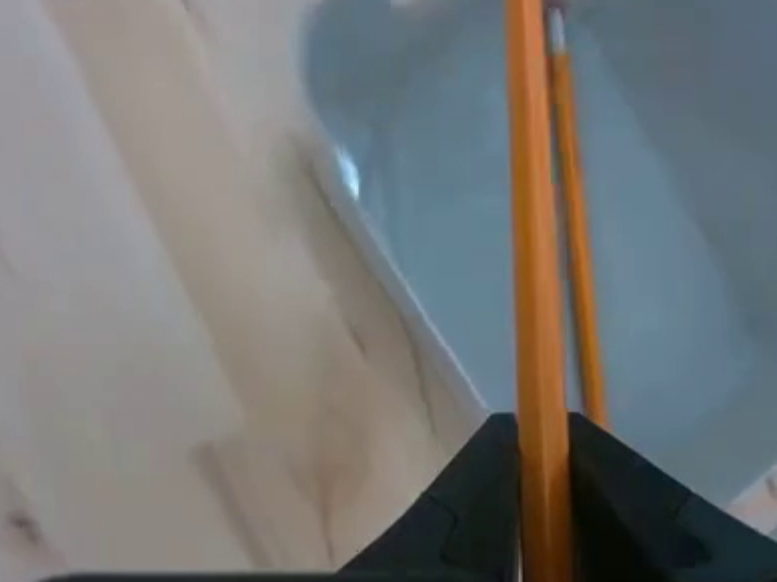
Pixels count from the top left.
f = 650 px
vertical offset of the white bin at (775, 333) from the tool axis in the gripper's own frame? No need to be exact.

Move the gripper 0.04 m down.

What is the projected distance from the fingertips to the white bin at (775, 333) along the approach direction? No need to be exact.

0.14 m along the approach axis.

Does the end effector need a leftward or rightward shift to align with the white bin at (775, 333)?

Right, I think.

